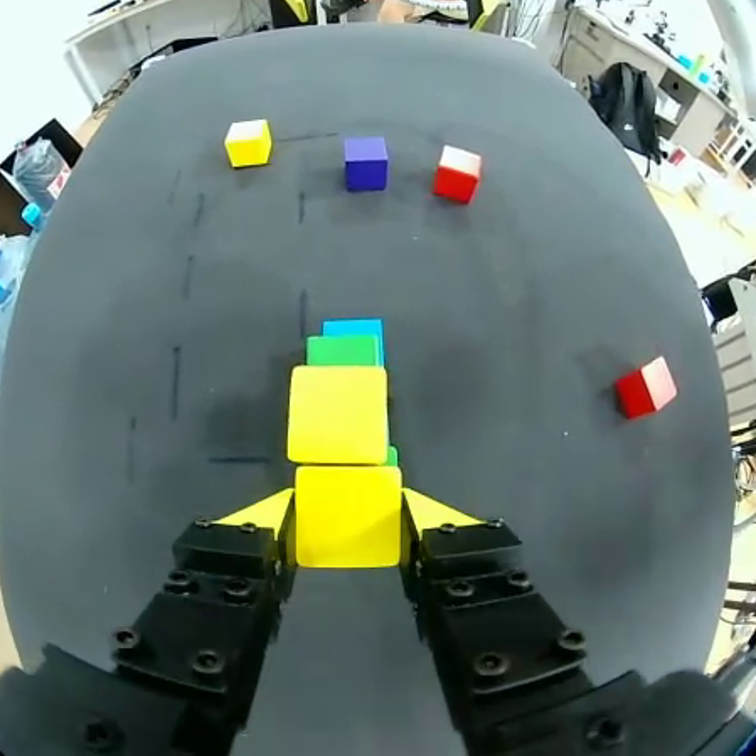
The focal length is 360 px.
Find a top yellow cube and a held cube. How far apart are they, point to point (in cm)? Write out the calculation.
Top yellow cube: at (339, 415), depth ≈ 10.6 cm
Held cube: at (347, 516), depth ≈ 9.8 cm
Offset in the image plane ≈ 3.0 cm
Depth offset = 10.6 − 9.8 = 0.8 cm
Straight-line distance = √(offset in the image plane² + depth offset²) = √(3.0² + 0.8²) = 3.1 cm
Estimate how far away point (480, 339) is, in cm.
20.9
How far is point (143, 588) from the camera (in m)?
0.163
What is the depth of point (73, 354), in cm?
21.5
